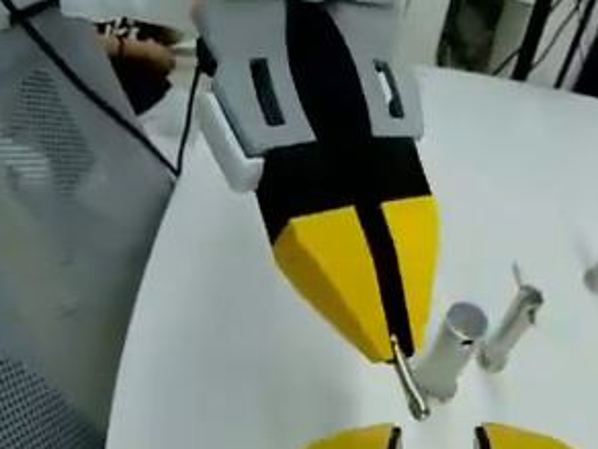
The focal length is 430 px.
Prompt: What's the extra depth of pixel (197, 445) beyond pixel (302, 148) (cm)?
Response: That's about 6.8 cm.

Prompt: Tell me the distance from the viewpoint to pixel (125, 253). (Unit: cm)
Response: Pixel (125, 253) sits about 28.2 cm away.

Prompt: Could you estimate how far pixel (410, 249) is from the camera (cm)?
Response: The camera is 12.6 cm from pixel (410, 249).

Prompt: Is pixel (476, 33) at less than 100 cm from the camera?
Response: no

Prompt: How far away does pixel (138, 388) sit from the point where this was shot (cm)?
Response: Close to 21.4 cm.

